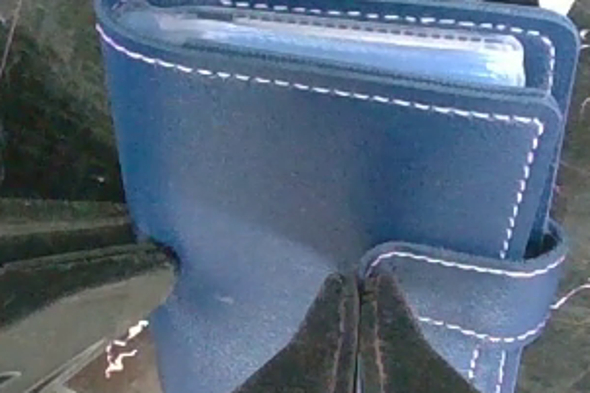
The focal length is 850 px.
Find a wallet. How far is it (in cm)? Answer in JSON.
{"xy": [337, 118], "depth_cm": 13.4}
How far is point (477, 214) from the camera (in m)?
0.141
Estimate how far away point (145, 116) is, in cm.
14.0
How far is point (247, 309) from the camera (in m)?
0.173
